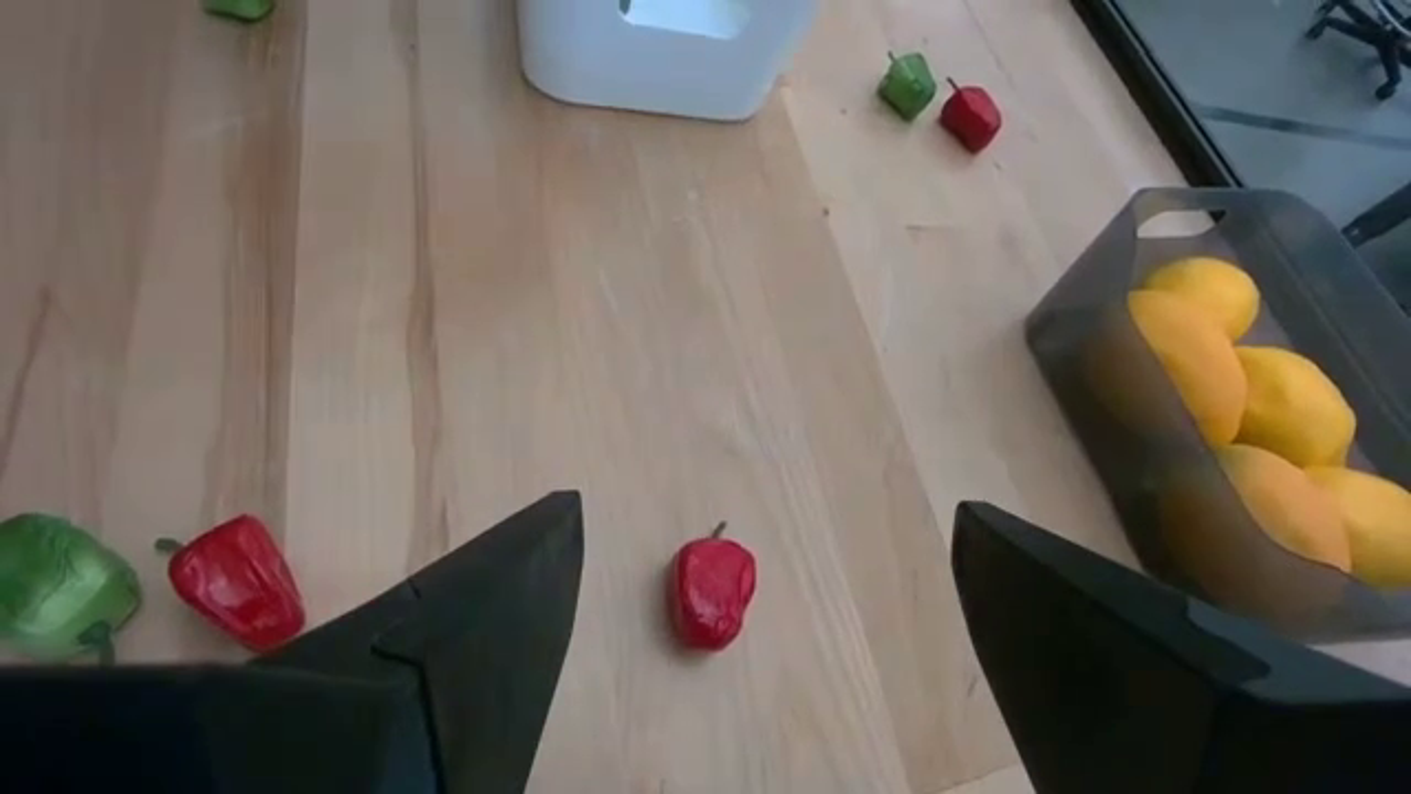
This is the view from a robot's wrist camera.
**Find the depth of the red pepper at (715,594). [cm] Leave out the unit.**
23

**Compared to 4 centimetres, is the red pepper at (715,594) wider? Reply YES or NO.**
NO

